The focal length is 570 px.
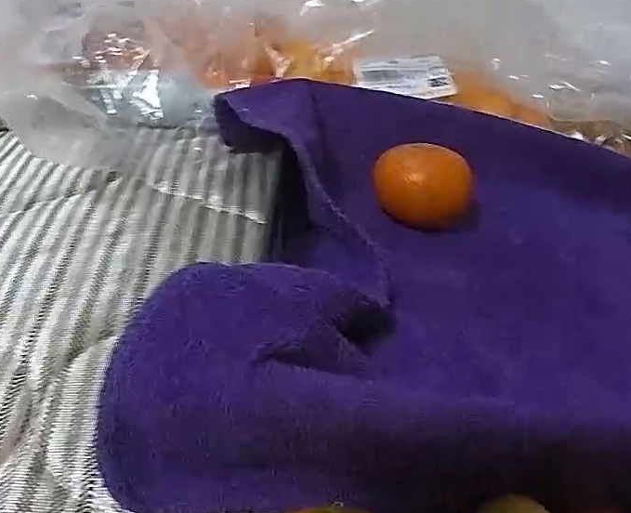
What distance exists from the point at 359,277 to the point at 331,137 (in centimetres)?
9.9

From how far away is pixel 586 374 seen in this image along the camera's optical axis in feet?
0.583

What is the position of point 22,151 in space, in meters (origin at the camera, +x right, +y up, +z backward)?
(-0.150, 0.063, -0.269)

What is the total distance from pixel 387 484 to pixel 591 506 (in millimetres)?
54

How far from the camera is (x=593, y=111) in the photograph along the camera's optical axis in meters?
0.350

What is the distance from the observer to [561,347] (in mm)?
187

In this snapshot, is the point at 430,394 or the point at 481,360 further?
the point at 481,360

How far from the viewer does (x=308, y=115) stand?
24.1cm

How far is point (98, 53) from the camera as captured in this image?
28.0 cm

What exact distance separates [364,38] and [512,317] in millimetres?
218

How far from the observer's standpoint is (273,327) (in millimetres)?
122

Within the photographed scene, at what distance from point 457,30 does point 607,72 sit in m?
0.110

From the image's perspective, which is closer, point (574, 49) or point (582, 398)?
point (582, 398)

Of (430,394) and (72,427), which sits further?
(72,427)

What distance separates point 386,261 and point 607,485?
113mm

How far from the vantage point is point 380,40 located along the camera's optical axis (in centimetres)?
34.2

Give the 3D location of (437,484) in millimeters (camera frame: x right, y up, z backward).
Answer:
(28, -52, -122)

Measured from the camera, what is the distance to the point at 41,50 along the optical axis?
27.8cm

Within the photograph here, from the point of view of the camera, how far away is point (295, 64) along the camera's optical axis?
1.100 ft

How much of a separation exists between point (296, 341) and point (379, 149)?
0.169m

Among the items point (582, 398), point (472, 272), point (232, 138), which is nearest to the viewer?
point (582, 398)

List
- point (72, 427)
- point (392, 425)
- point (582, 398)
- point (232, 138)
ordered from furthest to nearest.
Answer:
point (232, 138) → point (582, 398) → point (72, 427) → point (392, 425)

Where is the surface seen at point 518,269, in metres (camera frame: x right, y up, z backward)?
(0.082, -0.003, -0.224)
